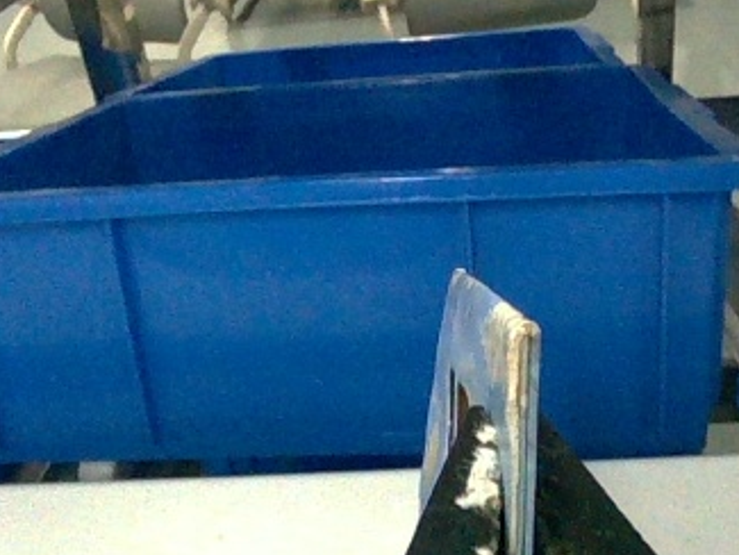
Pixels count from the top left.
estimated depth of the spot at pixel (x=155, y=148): 84 centimeters.
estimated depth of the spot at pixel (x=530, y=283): 48 centimeters.
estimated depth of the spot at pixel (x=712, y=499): 41 centimeters.
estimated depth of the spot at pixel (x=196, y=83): 104 centimeters.
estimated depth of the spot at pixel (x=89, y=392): 55 centimeters.
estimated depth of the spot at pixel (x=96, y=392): 55 centimeters.
